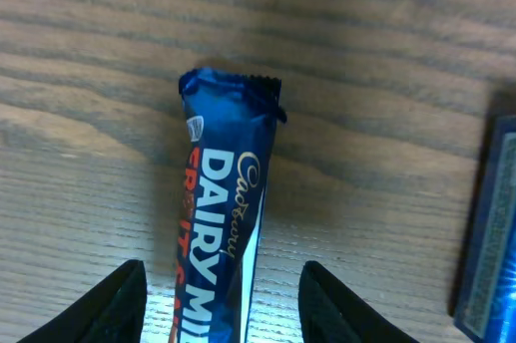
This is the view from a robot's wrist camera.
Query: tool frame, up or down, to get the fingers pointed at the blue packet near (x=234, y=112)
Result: up
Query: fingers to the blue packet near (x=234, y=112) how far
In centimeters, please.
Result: 5.0 cm
